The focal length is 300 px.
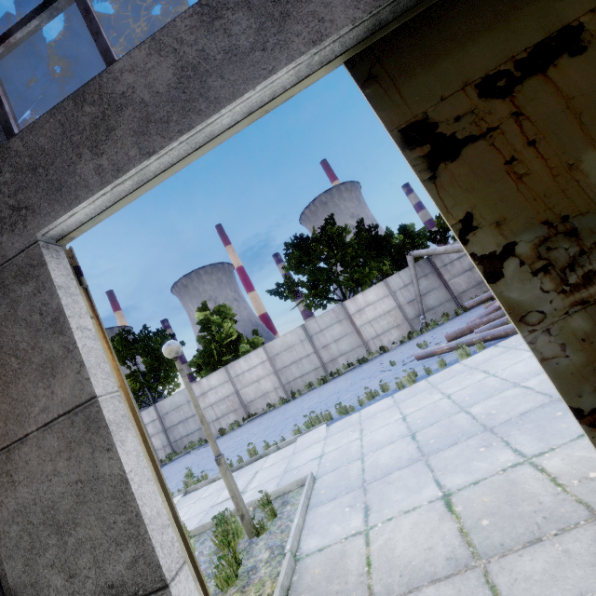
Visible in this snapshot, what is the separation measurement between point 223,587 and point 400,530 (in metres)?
2.38

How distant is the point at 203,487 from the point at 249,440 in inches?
136

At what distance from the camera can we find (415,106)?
6.93 feet

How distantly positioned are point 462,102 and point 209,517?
8.15m

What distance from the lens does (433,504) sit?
3.41 m

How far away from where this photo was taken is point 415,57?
2.14 m

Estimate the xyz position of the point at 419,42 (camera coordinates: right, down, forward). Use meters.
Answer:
(0.88, -1.84, 2.15)

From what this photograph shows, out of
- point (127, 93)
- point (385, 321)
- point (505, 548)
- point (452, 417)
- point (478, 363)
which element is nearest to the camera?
point (127, 93)

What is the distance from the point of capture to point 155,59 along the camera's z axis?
7.55 feet

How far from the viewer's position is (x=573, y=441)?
10.6ft

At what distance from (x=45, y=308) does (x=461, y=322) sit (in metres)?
14.9

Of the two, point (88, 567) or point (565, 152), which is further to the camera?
point (88, 567)

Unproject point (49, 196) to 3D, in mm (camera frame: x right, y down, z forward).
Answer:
(-1981, -807, 2379)

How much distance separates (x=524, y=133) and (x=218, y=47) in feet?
7.34

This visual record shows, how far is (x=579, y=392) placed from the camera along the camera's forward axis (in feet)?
5.85

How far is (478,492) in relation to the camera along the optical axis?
128 inches

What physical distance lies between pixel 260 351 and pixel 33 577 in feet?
56.6

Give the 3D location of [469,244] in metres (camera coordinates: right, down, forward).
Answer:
(1.14, -0.35, 1.97)

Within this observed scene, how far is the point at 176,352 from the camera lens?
5.24 metres

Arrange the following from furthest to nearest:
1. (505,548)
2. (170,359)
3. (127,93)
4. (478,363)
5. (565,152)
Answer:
(170,359) > (478,363) > (505,548) > (127,93) > (565,152)

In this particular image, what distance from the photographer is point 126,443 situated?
2.16m

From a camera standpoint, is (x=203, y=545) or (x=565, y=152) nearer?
(x=565, y=152)

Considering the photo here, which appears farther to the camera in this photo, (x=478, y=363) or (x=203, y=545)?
(x=478, y=363)
